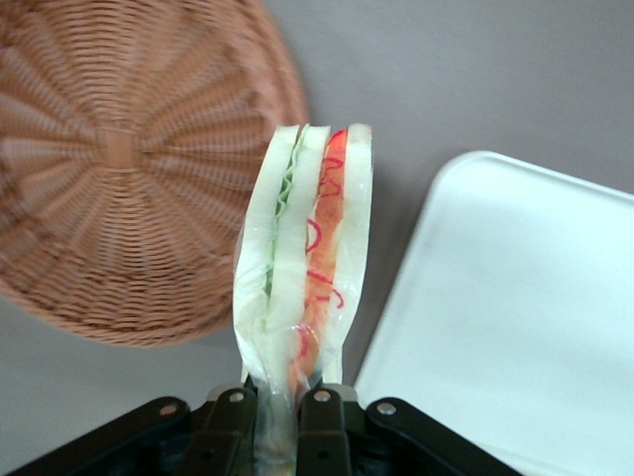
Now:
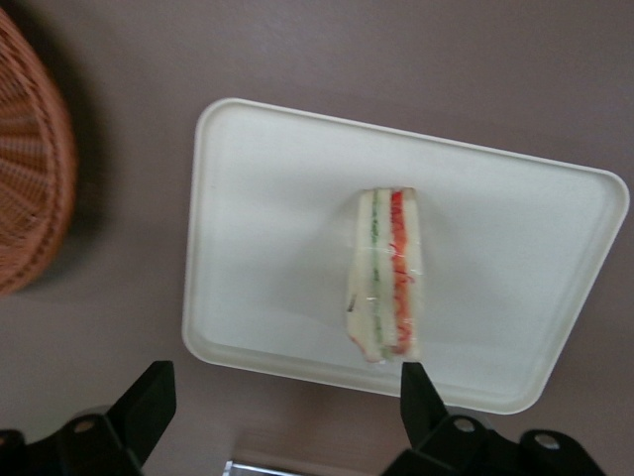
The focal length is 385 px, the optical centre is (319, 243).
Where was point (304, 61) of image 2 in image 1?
[581, 119]
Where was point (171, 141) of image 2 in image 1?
[394, 189]
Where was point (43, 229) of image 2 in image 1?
hidden
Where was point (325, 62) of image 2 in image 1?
[607, 123]
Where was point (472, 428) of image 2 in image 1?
on the gripper
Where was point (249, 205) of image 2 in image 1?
[465, 270]
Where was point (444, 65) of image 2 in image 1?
out of view
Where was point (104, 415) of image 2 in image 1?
on the gripper
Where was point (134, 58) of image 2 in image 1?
[377, 92]
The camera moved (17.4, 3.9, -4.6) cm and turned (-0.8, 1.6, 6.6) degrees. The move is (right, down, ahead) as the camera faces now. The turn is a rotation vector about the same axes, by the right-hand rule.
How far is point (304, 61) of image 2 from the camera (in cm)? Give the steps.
In image 1: (581, 119)
Lens distortion: small
Corrected for the turn = (581, 119) rotated by (0.8, -1.6, -6.6) degrees = (551, 87)
Shift in x = 551 − 304 = 247 px
Pixels from centre = 551 − 319 = 232 px
Depth = (focal length × move right − pixels from centre × move ahead) ÷ shift = (385 × 17.4 − 232 × (-4.6)) ÷ 247 = (6699 − (-1067.2)) ÷ 247 = 7766.2 ÷ 247 = 31.4 cm
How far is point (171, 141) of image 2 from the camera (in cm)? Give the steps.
In image 1: (394, 189)
Lens distortion: small
Corrected for the turn = (394, 189) rotated by (0.8, -1.6, -6.6) degrees = (376, 176)
Shift in x = 376 − 171 = 205 px
Pixels from centre = 376 − 319 = 57 px
Depth = (focal length × move right − pixels from centre × move ahead) ÷ shift = (385 × 17.4 − 57 × (-4.6)) ÷ 205 = (6699 − (-262.2)) ÷ 205 = 6961.2 ÷ 205 = 34.0 cm
